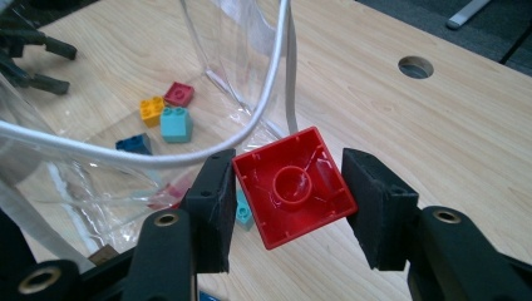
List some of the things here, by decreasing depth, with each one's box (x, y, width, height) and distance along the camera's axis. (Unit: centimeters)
- clear plastic bag: [0, 0, 297, 256], 48.5 cm
- yellow toy block: [139, 97, 25, 31], 35.5 cm
- light blue toy block: [161, 107, 32, 36], 33.5 cm
- dark blue toy block: [115, 133, 37, 23], 31.8 cm

